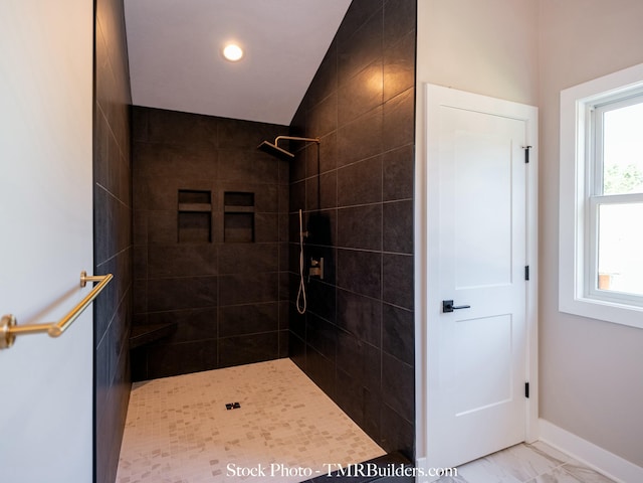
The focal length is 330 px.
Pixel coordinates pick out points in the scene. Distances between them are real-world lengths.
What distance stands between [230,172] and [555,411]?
3273 millimetres

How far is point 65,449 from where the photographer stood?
84 cm

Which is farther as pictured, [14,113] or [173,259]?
[173,259]

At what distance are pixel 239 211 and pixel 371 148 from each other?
1.76 m

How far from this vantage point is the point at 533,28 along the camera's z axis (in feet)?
7.24

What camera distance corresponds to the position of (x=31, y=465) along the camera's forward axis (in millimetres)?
619

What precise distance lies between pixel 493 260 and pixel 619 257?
66 cm

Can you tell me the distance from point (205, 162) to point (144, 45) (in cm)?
106

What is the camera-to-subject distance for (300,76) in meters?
2.98

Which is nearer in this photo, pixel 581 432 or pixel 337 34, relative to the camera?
pixel 581 432

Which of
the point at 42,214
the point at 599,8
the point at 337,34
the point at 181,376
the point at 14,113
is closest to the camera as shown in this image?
the point at 14,113

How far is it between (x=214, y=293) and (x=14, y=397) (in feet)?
9.33

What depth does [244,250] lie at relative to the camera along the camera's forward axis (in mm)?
3438

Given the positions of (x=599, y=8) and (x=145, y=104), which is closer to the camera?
(x=599, y=8)

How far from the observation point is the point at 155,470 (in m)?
1.85

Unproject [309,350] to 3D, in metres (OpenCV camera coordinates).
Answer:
(-0.11, 1.03, 3.09)

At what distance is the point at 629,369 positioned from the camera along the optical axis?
1764mm

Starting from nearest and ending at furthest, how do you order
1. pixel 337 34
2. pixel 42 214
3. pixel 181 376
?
pixel 42 214, pixel 337 34, pixel 181 376

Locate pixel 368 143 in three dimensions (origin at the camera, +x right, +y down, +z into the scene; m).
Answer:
(0.31, -0.65, 2.19)

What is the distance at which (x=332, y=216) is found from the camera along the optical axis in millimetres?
2676

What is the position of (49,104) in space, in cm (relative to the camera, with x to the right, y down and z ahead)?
(-63, -32, 76)

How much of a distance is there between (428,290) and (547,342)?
41.3 inches

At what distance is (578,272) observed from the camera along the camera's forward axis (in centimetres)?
202
